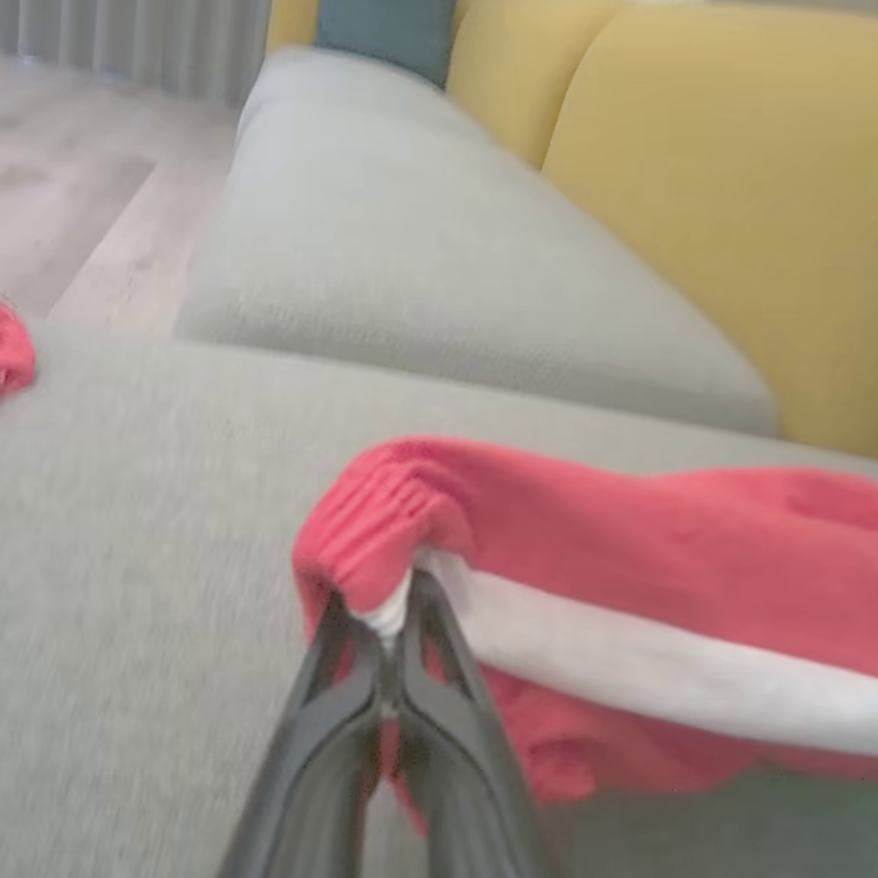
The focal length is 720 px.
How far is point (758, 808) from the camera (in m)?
0.212
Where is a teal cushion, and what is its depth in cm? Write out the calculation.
Location: (388, 8)
Endpoints: (319, 6), (450, 27)
Span in pixels = √((450 - 319)² + (27 - 6)²) = 133 px
True span ≈ 43.5 cm
Depth = focal length · true span / span in pixels = 720 · 43.5 / 133 = 235.5 cm
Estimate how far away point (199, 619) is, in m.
0.222
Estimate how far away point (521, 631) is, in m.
0.116
